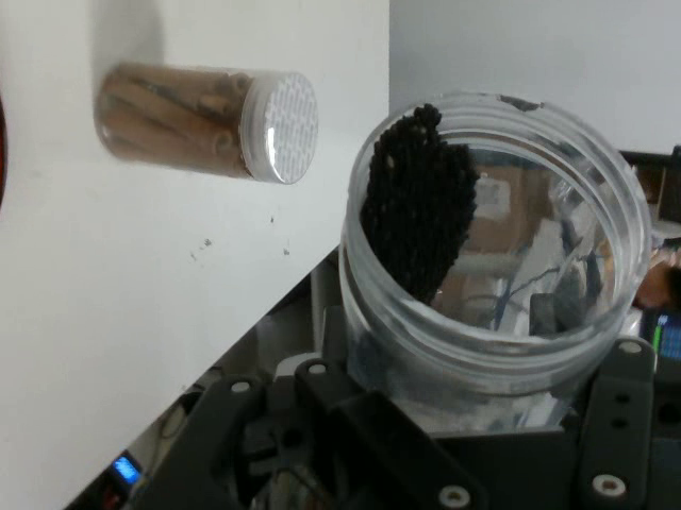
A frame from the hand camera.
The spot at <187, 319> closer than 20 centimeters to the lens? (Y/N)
N
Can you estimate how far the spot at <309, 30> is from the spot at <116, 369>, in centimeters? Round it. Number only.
36
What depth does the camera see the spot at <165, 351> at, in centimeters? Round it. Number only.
48
